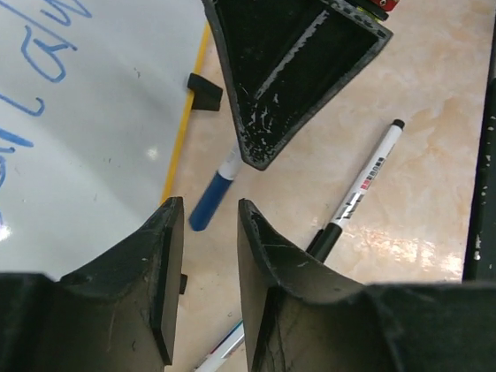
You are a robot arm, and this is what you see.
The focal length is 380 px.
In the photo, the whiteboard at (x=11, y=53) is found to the left of the gripper.
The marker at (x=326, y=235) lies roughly 14.0 cm from the fingertips.
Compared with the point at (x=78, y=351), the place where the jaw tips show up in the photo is higher.
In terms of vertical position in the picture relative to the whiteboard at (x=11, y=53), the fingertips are further down.
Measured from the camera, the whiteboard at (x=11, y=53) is 22.6 cm away.
